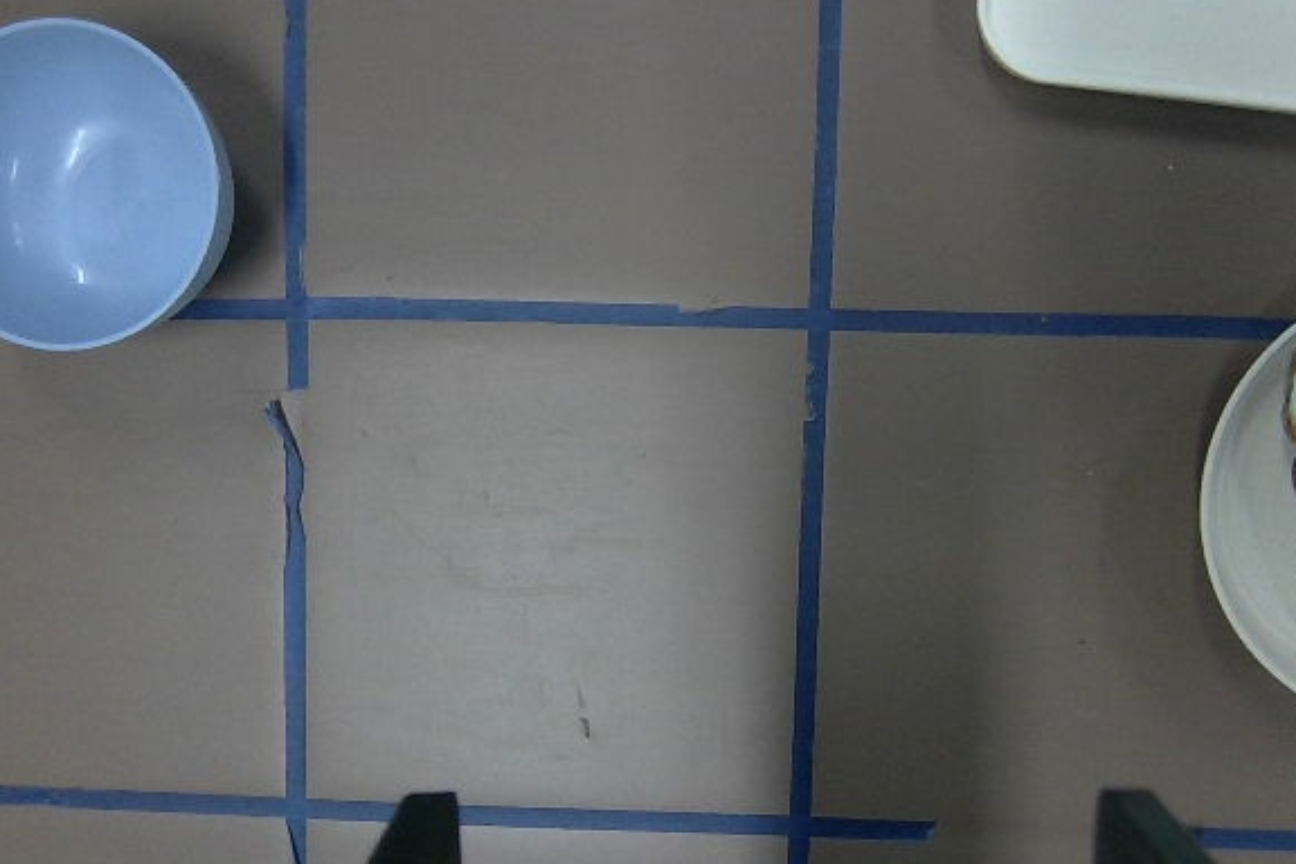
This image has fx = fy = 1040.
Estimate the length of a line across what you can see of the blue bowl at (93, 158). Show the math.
True span ≈ 12.9 cm
Opposite edges: (96, 25), (96, 345)
Span in the image = 345 − 25 = 320 px
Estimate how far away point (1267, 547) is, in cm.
47.1
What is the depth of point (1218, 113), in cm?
46.4
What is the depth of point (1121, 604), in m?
0.481
